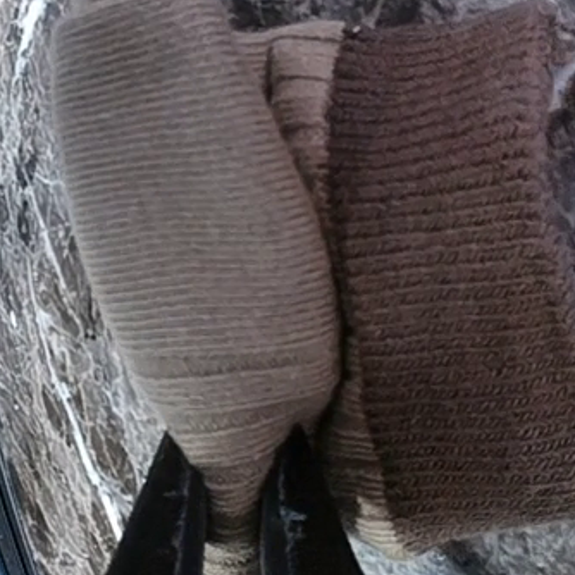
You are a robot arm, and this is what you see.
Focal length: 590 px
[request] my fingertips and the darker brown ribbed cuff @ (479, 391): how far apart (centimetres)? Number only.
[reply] 3.5
